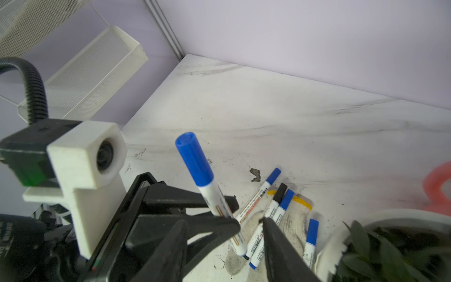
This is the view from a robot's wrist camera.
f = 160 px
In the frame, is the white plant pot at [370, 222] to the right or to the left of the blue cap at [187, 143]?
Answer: right
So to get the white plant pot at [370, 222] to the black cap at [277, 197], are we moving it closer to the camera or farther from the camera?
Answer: farther
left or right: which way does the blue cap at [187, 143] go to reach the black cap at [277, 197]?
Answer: right
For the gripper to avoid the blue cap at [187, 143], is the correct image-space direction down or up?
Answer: down
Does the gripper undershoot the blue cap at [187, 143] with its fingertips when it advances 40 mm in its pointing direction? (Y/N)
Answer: N
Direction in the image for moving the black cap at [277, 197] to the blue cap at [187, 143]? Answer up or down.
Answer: up
